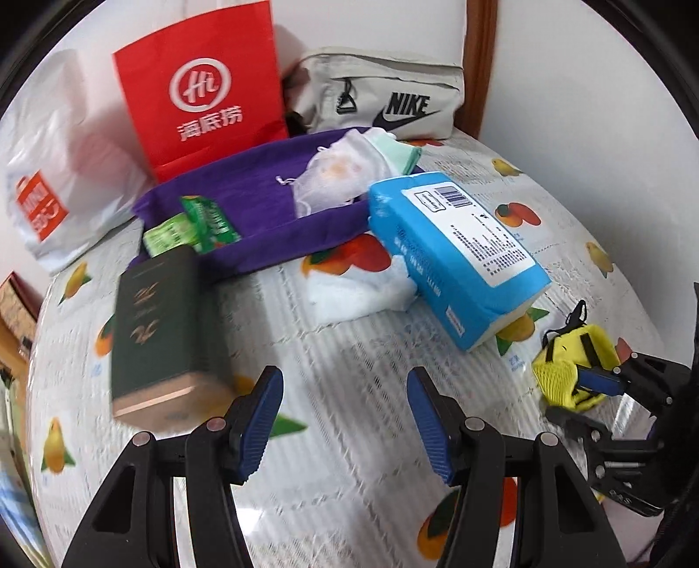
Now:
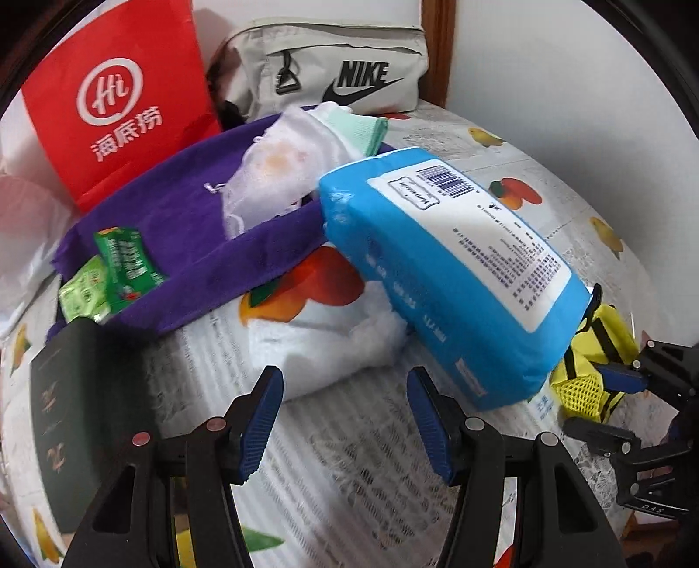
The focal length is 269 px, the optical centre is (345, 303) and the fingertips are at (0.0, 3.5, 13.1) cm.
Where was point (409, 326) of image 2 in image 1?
[418, 287]
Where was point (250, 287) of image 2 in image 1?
[311, 251]
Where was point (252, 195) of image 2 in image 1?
[317, 190]
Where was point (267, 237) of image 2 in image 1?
[327, 221]
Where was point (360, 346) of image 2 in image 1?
[383, 297]
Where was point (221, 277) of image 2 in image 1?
[292, 242]
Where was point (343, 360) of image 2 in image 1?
[371, 304]
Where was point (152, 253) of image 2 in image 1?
[231, 219]
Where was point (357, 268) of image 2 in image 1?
[387, 249]
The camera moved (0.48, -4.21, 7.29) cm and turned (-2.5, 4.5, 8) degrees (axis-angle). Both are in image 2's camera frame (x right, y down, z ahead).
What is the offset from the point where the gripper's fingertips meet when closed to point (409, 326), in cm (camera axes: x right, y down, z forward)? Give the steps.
In image 1: (418, 287)
Lens distortion: small
Corrected for the turn = (418, 287) rotated by (2.5, -4.5, -8) degrees = (392, 267)
Disparity in y = 267 - 326 = -59 px
Pixels from centre = 267 - 303 = -36 px
Depth = (focal length * move down - pixels from centre * move ahead) / disparity = (269 * (-4.21) - (-36) * 7.29) / (-59) = (-1132.49 - (-262.44)) / (-59) = -870.05 / (-59) = 14.7 cm
Right of the camera = (x - centre x) * depth / focal length = (409 - 345) * 14.7 / 269 = 3.5 cm
Down from the camera = (y - centre y) * depth / focal length = (326 - 303) * 14.7 / 269 = 1.3 cm
Offset = (right, down, depth) - fingertips = (3.5, 1.3, 14.7) - (0.0, 3.5, 13.1) = (3.5, -2.2, 1.6) cm
Between the fingers? no
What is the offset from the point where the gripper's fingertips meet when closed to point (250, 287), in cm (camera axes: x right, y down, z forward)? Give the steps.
In image 1: (311, 251)
Lens distortion: small
Corrected for the turn = (311, 251) rotated by (2.5, -4.5, -8) degrees = (281, 245)
Disparity in y = 245 - 287 = -42 px
Pixels from centre = 245 - 303 = -58 px
Depth = (focal length * move down - pixels from centre * move ahead) / disparity = (269 * (-4.21) - (-58) * 7.29) / (-42) = (-1132.49 - (-422.82)) / (-42) = -709.67 / (-42) = 16.9 cm
Right of the camera ≈ -6.2 cm
Down from the camera ≈ -1.1 cm
Offset = (right, down, depth) - fingertips = (-6.2, -1.1, 16.9) - (0.0, 3.5, 13.1) = (-6.2, -4.6, 3.8) cm
Between the fingers? no
